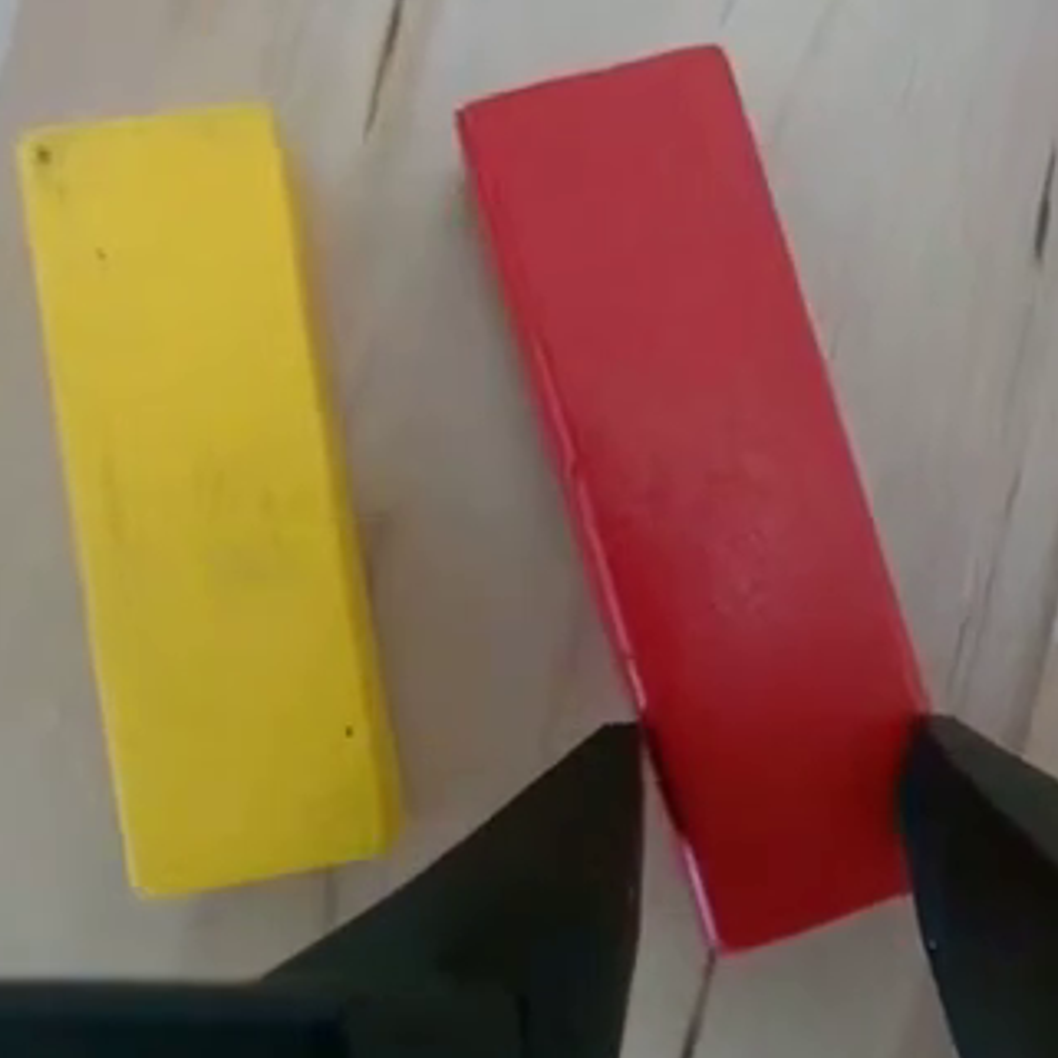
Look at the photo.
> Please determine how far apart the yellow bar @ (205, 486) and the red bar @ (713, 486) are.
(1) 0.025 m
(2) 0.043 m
2
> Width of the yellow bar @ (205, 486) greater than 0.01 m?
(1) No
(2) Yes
2
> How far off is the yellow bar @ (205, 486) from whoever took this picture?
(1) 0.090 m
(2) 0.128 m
1
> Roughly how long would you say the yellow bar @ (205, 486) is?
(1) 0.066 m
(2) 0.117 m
1
